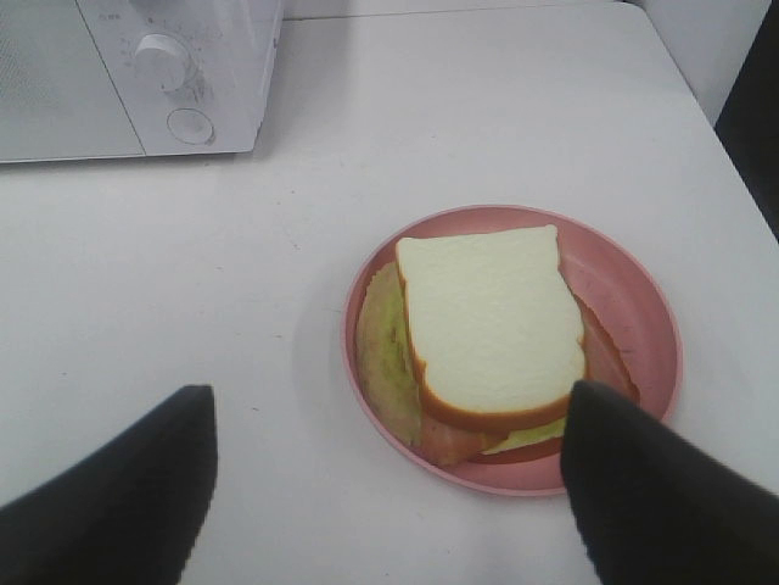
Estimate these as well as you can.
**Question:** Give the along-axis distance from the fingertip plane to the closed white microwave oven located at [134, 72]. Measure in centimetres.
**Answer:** Estimated 38.3 cm.

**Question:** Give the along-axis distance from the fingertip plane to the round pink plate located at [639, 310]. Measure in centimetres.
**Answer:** Estimated 26.5 cm.

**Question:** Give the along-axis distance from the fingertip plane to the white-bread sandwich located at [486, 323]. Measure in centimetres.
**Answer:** Estimated 22.0 cm.

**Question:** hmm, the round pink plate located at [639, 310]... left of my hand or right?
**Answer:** Right, as far as I can tell.

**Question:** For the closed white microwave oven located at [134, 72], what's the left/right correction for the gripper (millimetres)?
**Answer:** Maybe 183 mm left.

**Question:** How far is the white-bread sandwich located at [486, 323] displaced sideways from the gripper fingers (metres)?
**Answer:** 0.061 m right or so.

